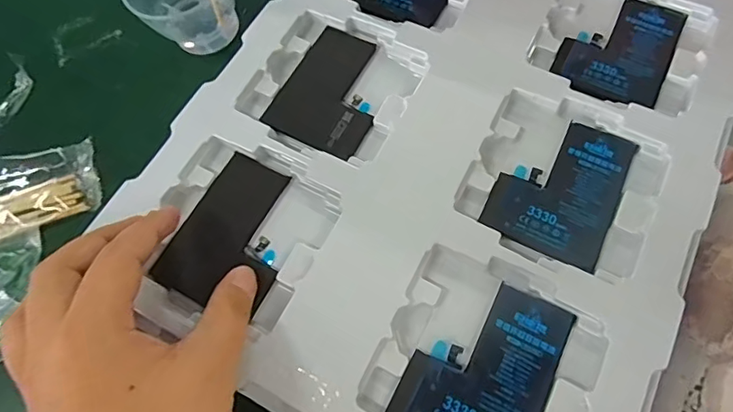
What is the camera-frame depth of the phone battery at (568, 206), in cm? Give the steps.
Opposite edges: (583, 124), (534, 251)
Physical size across the view ≈ 7.2 cm
Size in the image = √((583 − 534)² + (251 − 124)²) = 136 px
Focal length ≈ 510 px
Distance from the camera = focal length × physical size / size in the image = 510 × 7.2 / 136 = 27.0 cm
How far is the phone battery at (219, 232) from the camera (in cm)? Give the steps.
Opposite edges: (282, 173), (194, 304)
Physical size across the view ≈ 8.3 cm
Size in the image = √((282 − 194)² + (304 − 173)²) = 158 px
Distance from the camera = focal length × physical size / size in the image = 510 × 8.3 / 158 = 26.8 cm
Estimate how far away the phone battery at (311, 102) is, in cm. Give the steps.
Opposite edges: (370, 42), (301, 144)
Physical size across the view ≈ 7.4 cm
Size in the image = √((370 − 301)² + (144 − 42)²) = 123 px
Distance from the camera = focal length × physical size / size in the image = 510 × 7.4 / 123 = 30.7 cm
